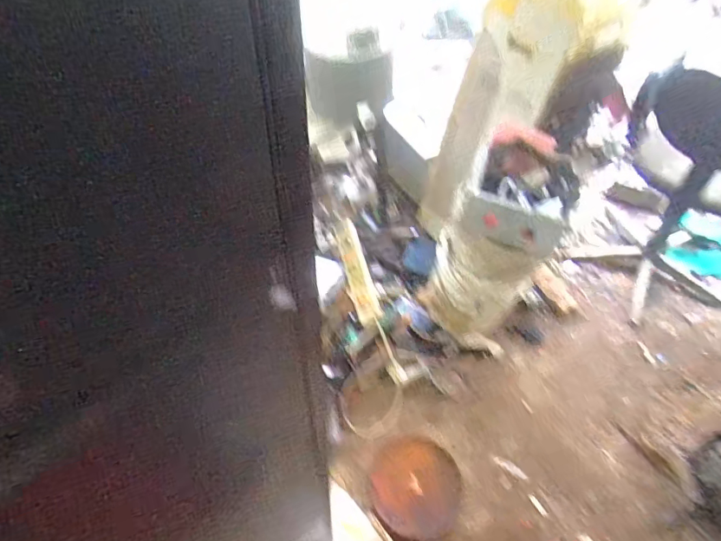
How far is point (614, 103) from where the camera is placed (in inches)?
80.34

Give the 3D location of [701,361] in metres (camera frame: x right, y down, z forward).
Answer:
(1.099, 0.292, 1.578)

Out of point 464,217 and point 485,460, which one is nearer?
point 464,217

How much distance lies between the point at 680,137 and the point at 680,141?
1.3cm

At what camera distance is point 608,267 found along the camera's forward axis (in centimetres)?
175.5

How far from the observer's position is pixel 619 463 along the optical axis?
1.363 meters

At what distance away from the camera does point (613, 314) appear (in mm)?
1663

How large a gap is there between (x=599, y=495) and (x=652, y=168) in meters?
0.944

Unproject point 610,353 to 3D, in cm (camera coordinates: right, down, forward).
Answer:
(81.9, 27.1, 160.2)

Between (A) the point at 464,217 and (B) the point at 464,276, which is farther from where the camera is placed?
(B) the point at 464,276

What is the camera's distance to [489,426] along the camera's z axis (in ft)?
4.683

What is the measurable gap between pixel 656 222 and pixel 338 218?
117.5 centimetres

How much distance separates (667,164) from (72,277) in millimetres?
1471

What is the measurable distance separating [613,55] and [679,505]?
1178 mm

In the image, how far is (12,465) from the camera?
89.6cm

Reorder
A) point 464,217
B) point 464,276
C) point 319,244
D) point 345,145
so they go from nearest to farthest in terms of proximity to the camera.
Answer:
1. point 464,217
2. point 464,276
3. point 345,145
4. point 319,244

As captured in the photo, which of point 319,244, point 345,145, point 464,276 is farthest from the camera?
point 319,244

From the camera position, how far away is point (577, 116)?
1.337 metres

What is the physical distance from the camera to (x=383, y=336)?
1.500 metres

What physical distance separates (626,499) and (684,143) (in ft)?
3.101

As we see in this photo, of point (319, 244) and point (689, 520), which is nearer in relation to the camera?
point (689, 520)

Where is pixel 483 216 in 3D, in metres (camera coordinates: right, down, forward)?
(0.309, -0.135, 1.220)

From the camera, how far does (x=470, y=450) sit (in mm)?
1411
